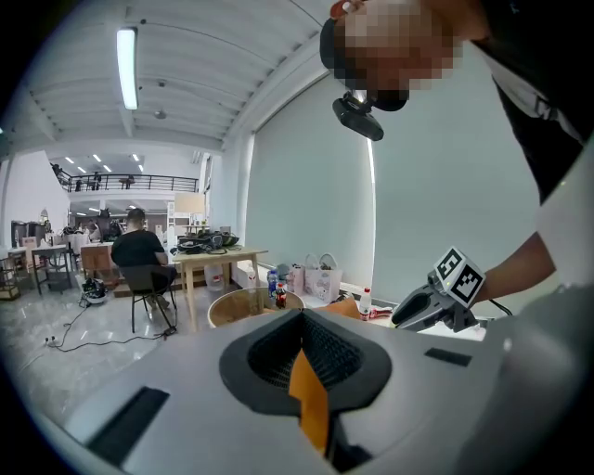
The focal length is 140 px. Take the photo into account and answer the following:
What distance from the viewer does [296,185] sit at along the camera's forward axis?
1.28 m

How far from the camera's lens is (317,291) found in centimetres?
103.0

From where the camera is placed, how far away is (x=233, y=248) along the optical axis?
1.35 metres

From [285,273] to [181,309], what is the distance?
4.666 ft

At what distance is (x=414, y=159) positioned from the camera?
0.61m

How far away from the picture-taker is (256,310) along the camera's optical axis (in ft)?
3.32

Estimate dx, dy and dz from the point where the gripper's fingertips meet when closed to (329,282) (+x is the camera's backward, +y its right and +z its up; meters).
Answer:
(-0.882, 0.209, -0.265)

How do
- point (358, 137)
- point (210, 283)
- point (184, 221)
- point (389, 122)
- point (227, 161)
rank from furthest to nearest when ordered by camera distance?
point (184, 221), point (227, 161), point (210, 283), point (358, 137), point (389, 122)

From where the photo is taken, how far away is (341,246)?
1027 mm

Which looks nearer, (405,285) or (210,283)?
(405,285)

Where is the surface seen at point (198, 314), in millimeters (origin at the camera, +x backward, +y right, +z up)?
(-1292, -1157, -860)

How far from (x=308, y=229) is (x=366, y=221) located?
50.0cm

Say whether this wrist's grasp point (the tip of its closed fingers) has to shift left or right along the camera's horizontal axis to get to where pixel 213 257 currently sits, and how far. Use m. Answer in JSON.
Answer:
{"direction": "left", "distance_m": 0.635}

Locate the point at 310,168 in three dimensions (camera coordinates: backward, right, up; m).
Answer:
(-1.156, 0.098, 0.623)

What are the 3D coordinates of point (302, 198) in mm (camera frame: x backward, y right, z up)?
(-1245, 25, 373)

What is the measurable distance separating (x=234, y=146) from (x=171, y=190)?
4.18m

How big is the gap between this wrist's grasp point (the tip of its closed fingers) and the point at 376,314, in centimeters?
87.1

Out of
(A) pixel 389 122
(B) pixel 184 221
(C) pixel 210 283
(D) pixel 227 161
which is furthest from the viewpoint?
(B) pixel 184 221

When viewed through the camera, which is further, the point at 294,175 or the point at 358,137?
the point at 294,175

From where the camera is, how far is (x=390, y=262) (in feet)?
2.50

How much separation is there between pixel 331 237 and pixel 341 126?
89.8 cm

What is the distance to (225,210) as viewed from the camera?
2.29 m

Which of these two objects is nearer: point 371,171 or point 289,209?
point 371,171

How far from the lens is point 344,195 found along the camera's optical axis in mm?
962

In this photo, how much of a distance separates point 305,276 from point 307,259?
0.13m

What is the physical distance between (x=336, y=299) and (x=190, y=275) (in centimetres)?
112.0

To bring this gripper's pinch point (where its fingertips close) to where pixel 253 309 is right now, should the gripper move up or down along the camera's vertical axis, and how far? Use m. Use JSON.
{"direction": "down", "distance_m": 0.500}
